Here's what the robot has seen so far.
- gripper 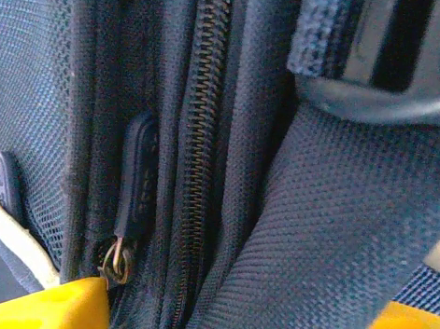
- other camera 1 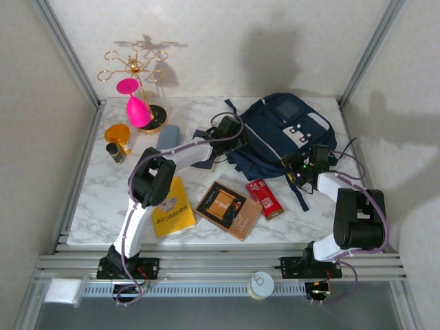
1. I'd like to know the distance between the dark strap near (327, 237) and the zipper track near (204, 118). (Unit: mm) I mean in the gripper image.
30 mm.
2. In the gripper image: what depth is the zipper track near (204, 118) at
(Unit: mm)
68 mm.
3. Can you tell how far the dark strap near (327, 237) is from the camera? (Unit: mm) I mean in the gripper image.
53 mm.
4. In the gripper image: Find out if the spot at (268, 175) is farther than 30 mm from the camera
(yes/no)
Yes.
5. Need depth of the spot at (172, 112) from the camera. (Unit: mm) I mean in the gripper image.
73 mm.
